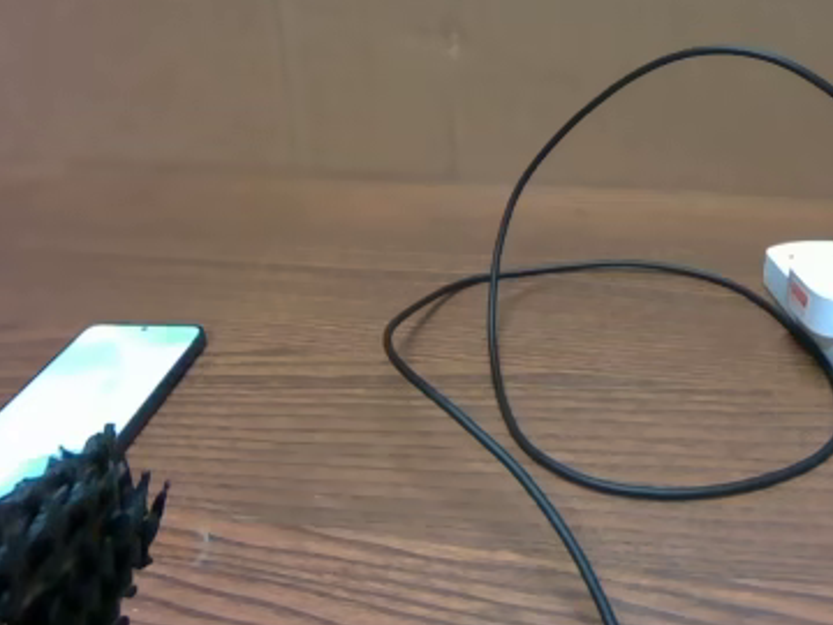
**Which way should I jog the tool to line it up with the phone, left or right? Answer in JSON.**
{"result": "left"}

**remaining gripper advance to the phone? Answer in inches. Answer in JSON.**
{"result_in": 9.9}

